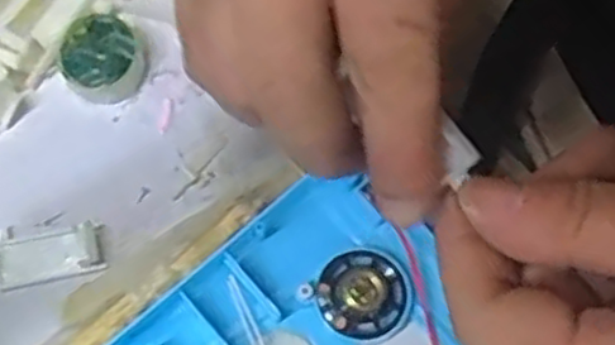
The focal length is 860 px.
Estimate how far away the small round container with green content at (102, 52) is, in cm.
34.6
